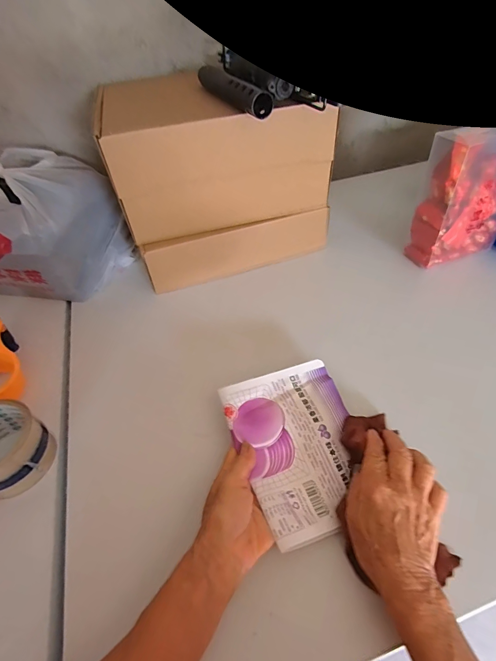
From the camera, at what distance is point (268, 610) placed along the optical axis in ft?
0.998

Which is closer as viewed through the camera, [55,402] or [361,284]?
[55,402]

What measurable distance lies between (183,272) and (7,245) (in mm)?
250

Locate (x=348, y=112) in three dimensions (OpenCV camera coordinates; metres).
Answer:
(0.219, -0.477, 0.765)

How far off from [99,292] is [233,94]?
36.5cm

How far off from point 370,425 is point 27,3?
74.7 cm

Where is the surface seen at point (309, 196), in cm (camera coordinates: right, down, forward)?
(9.9, -21.6, 56.7)

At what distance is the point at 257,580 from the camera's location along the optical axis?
0.317 metres

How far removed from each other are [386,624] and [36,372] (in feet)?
1.618

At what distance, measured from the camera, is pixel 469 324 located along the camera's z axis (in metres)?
0.650

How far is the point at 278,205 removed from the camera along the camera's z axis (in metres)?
0.572

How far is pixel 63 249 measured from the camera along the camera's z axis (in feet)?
1.673

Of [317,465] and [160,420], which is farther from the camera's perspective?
[160,420]

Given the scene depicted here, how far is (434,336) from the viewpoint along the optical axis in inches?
26.39

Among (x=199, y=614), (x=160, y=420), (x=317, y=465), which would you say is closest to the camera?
(x=199, y=614)

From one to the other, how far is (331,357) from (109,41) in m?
0.667

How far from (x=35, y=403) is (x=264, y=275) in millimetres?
375

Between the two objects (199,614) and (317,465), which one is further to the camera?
(317,465)

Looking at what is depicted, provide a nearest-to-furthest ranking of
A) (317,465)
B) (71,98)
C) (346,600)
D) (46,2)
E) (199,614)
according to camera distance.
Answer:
1. (199,614)
2. (346,600)
3. (317,465)
4. (46,2)
5. (71,98)

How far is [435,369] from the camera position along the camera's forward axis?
25.95 inches

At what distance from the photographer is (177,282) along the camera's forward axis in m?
0.594

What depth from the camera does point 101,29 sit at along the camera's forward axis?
56.4 cm

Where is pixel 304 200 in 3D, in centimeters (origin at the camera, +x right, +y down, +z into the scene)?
(9.1, -21.2, 57.2)
